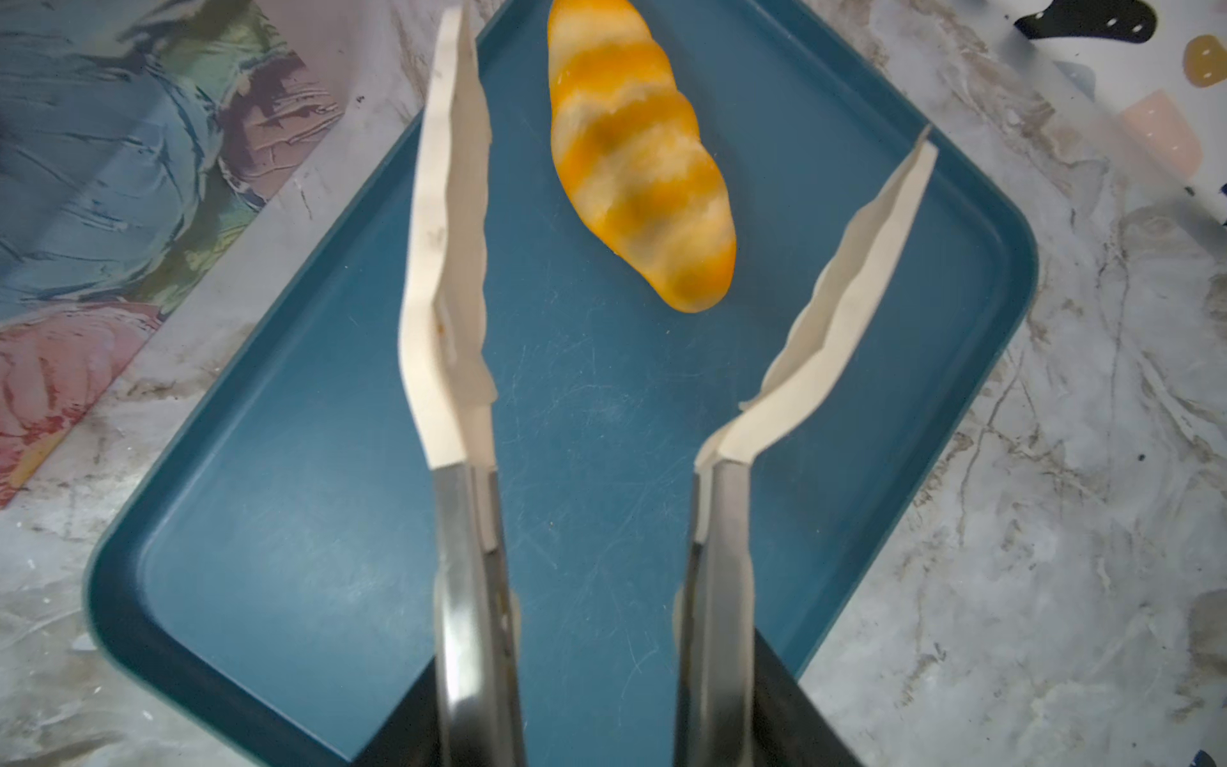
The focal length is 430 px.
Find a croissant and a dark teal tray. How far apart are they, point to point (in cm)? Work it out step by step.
Croissant: pixel (641, 179), depth ~ 16.0 cm
Dark teal tray: pixel (257, 600), depth ~ 18.1 cm
Difference in the image plane ~ 22.4 cm
Depth difference = 18.1 - 16.0 = 2.1 cm
Total distance = sqrt(difference in the image plane**2 + depth difference**2) = sqrt(22.4**2 + 2.1**2) = 22.5 cm
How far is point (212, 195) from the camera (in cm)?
16.4
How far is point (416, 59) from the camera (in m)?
0.193
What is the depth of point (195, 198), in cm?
15.9
